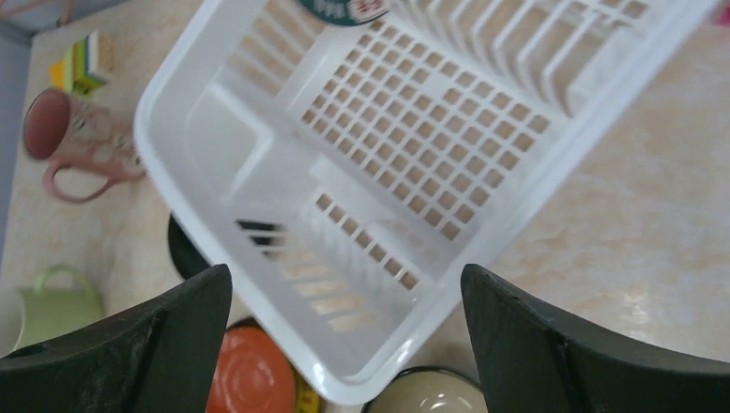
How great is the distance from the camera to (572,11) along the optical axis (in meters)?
0.357

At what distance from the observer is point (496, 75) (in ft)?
1.231

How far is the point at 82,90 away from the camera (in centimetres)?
60.6

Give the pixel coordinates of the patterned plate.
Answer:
(346, 1)

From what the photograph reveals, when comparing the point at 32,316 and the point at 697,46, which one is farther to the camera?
the point at 32,316

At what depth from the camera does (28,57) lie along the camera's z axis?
74.9 cm

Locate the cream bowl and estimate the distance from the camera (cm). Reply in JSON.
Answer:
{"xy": [418, 408], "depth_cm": 35.4}

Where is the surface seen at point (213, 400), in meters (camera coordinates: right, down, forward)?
(-0.160, 0.204, 0.416)

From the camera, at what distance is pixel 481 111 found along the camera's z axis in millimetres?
375

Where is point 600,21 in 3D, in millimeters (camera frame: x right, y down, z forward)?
(199, -157, 347)

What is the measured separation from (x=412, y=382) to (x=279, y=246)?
19.6 cm

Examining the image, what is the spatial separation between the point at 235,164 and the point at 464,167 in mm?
207

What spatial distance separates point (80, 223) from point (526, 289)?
0.606 m

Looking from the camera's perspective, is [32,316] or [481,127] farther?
[32,316]

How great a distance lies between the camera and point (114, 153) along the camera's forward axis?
19.30 inches

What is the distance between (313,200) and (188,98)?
0.154 meters

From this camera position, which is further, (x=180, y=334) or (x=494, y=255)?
(x=494, y=255)

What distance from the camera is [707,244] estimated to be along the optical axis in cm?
30.5

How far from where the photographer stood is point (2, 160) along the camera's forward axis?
2.265 feet
